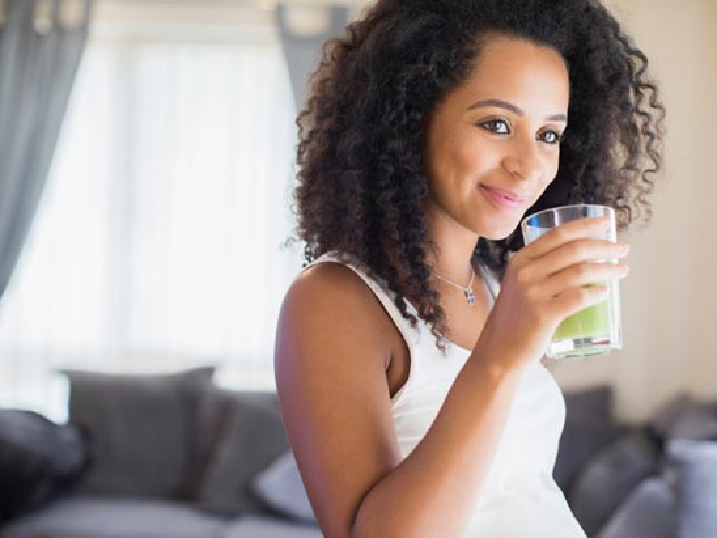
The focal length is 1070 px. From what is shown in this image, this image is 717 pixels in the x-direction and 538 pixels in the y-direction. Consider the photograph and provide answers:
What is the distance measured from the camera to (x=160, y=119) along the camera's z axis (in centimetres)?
519

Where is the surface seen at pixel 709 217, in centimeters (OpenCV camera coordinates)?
(152, -22, 462)

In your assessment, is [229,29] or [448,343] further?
[229,29]

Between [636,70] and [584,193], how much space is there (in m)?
0.20

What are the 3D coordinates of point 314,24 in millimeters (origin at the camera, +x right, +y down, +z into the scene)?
(-208, -1164, 5098)

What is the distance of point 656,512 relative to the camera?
3255 mm

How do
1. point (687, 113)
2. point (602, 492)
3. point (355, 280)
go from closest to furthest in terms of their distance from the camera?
point (355, 280)
point (602, 492)
point (687, 113)

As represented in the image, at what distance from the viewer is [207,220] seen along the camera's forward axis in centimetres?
519

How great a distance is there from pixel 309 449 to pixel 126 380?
3.68 m

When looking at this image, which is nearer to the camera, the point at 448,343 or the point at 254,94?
the point at 448,343

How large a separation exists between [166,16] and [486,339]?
4380 mm

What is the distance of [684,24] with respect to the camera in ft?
15.4

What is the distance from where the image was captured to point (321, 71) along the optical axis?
1.52 meters

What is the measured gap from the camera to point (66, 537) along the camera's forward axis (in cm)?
403

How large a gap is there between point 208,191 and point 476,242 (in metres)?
3.79

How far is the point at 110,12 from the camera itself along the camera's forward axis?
516cm

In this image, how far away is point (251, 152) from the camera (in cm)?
517

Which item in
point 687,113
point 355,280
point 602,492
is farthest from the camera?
point 687,113

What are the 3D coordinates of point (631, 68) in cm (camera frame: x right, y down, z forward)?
(39, -29, 154)

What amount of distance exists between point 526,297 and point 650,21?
4.03 meters

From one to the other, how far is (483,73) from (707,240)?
3626 mm

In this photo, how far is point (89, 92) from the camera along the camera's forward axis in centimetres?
524

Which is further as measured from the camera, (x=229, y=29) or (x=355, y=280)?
(x=229, y=29)
